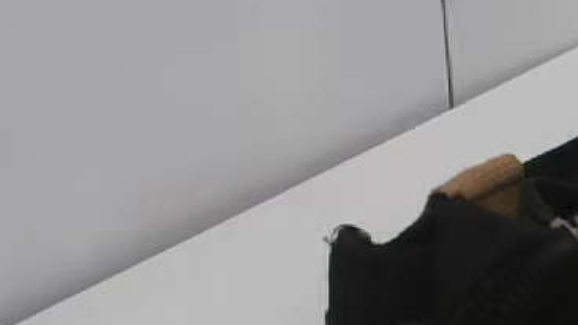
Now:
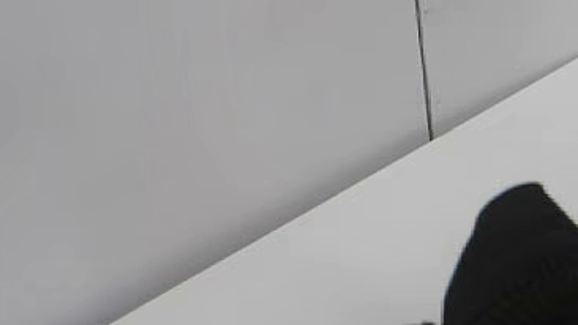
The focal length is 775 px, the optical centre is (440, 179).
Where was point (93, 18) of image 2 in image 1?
out of view
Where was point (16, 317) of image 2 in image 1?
[59, 250]
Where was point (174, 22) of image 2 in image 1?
out of view
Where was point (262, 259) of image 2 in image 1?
[289, 209]
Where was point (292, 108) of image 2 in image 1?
[321, 67]
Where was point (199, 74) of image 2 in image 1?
[235, 28]
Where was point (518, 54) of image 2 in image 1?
[538, 30]
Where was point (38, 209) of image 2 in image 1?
[83, 146]
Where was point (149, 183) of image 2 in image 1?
[185, 130]
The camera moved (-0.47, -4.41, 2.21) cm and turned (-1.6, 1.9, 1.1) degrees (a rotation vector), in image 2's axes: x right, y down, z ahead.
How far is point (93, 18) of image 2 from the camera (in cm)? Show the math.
Same point in image 1: out of view, so can't triangulate
Depth ≈ 40.2 cm
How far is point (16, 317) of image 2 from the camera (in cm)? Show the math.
Same point in image 1: (59, 250)
Lens distortion: small
Without the rotation = (59, 250) rotated by (1.6, -1.9, -1.1) degrees = (29, 237)
Shift in y = 237 - 317 = -80 px
Pixels from centre = 237 - 179 = 58 px
Depth = (focal length · move down - pixels from centre · move ahead) / shift = (775 · (-4.41) - 58 · 2.21) / (-80) = (-3417.75 - 128.18) / (-80) = -3545.93 / (-80) = 44.3 cm
